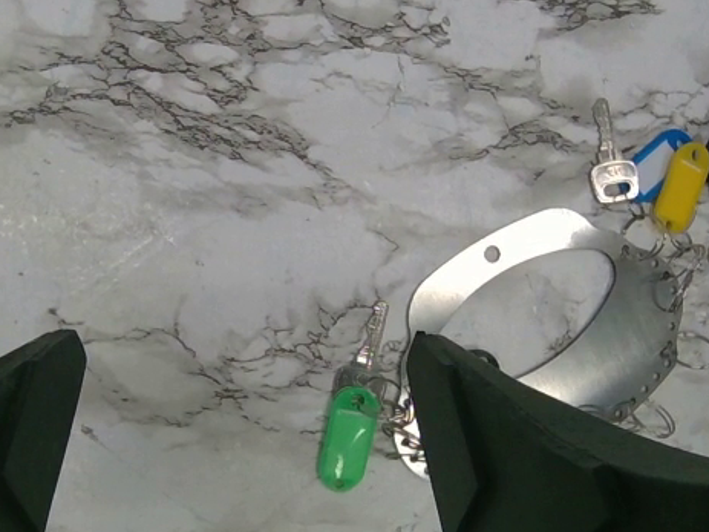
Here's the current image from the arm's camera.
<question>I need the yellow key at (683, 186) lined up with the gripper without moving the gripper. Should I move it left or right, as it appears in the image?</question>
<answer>left</answer>
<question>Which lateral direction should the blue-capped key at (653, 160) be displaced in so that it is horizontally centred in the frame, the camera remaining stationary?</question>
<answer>left</answer>
